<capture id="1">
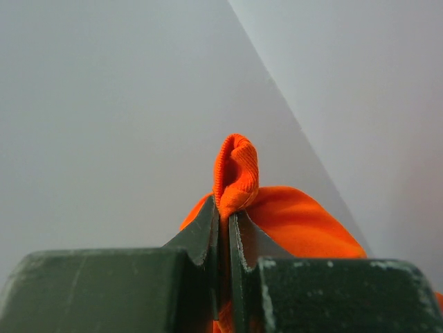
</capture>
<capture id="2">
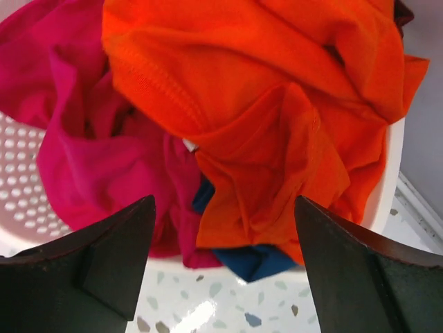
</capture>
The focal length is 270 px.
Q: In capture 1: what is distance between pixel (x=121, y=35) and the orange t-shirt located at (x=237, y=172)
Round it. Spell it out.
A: forty-six centimetres
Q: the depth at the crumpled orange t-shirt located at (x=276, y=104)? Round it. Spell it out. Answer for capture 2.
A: sixteen centimetres
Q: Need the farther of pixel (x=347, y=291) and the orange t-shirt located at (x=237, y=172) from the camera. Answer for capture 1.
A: the orange t-shirt located at (x=237, y=172)
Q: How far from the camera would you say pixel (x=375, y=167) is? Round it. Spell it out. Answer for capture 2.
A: twenty-two centimetres
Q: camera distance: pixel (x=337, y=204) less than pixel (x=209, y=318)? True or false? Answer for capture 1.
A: false
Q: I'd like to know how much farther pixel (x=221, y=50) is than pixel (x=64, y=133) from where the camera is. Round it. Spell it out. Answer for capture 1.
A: thirteen centimetres
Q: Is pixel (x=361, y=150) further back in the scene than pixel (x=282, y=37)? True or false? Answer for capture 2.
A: true
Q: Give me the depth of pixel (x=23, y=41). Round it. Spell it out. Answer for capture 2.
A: twenty-one centimetres
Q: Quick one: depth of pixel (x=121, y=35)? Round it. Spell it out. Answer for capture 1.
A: forty-seven centimetres
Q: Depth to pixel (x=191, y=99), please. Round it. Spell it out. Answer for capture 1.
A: fifty centimetres
